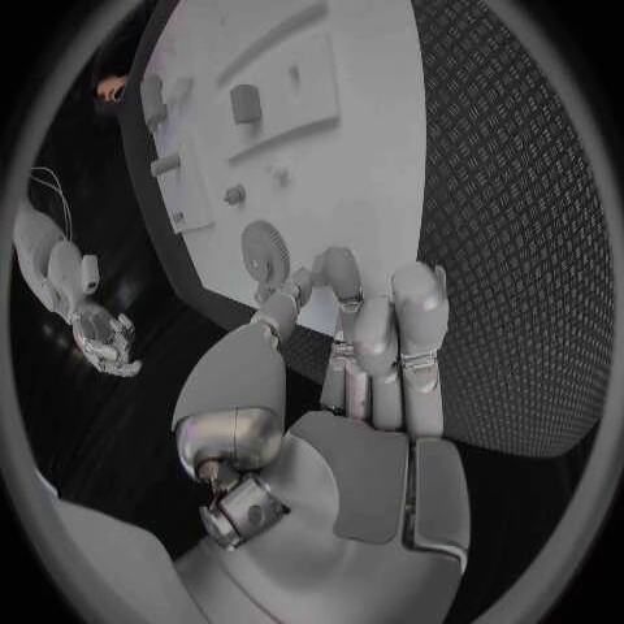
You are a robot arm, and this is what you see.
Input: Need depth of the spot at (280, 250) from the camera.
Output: Close to 16.2cm.
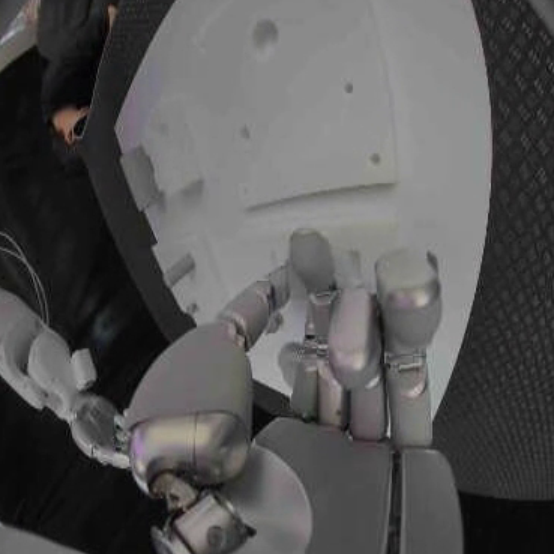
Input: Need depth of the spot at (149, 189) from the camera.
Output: Close to 20.1cm.
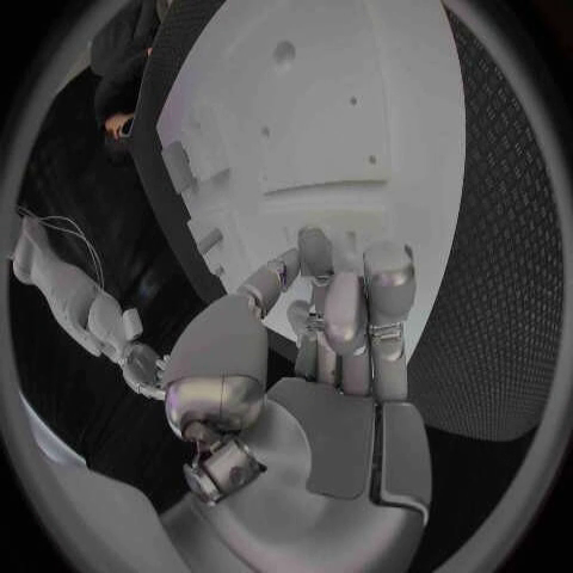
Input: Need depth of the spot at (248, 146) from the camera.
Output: Close to 12.7cm.
